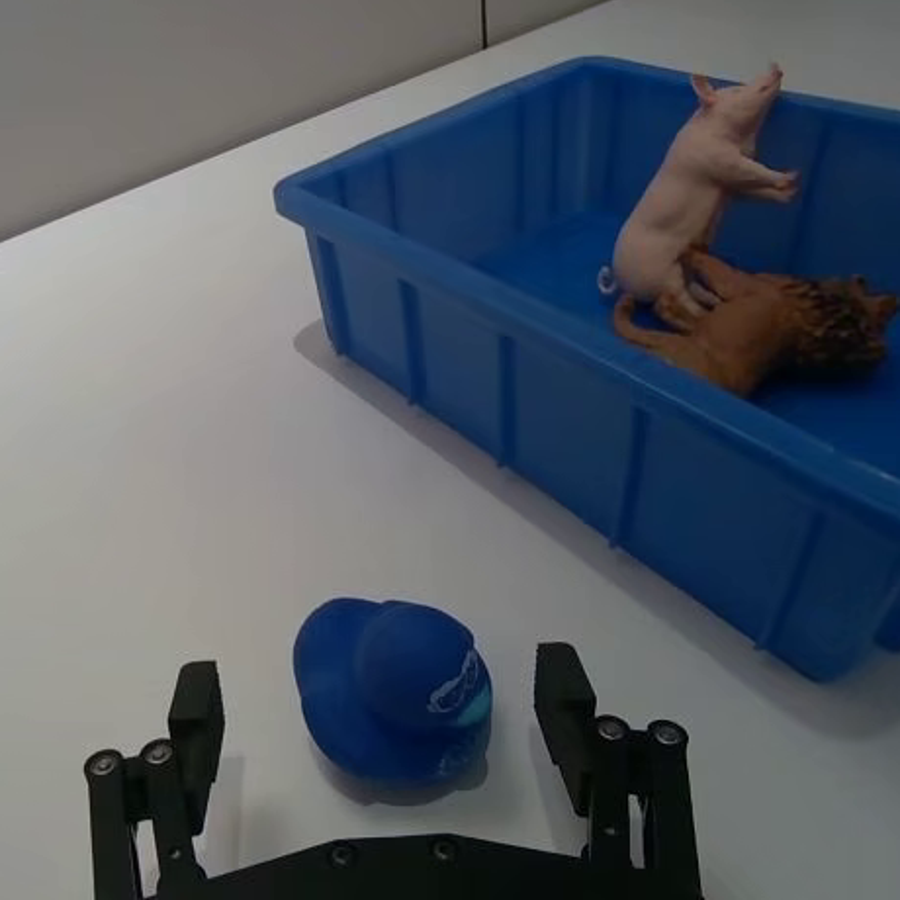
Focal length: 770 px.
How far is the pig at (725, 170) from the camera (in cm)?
27.2
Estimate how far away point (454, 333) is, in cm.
24.5
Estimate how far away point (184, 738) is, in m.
0.17
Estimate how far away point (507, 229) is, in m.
0.36
